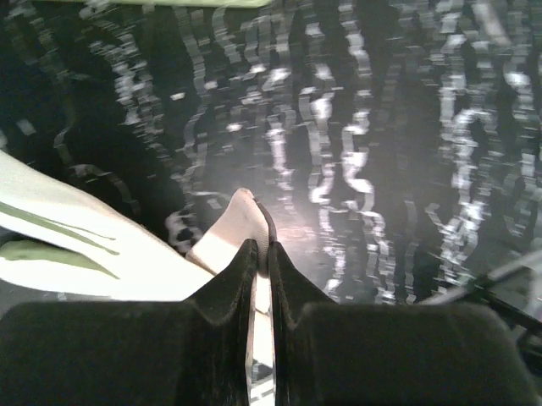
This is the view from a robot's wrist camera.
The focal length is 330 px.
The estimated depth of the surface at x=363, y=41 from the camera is 11 inches.
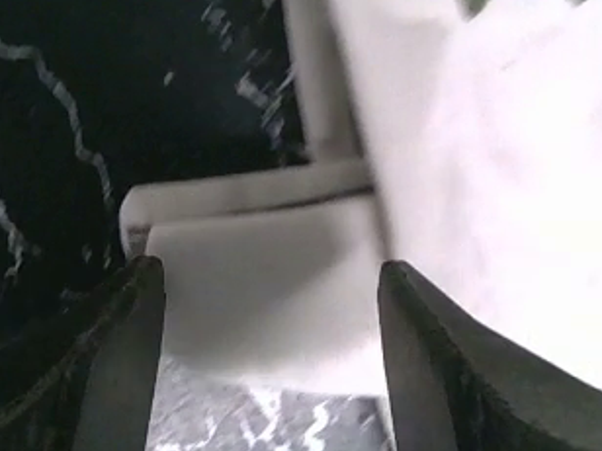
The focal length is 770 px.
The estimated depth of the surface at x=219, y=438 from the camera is 8 inches.
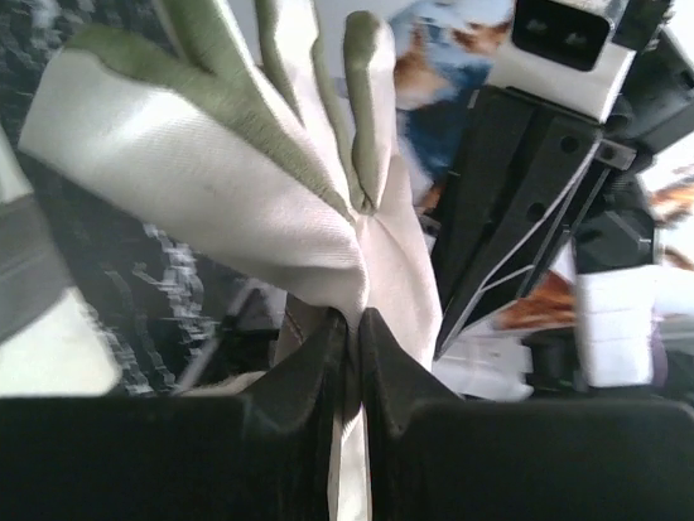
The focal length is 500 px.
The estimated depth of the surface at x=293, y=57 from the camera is 5 inches.
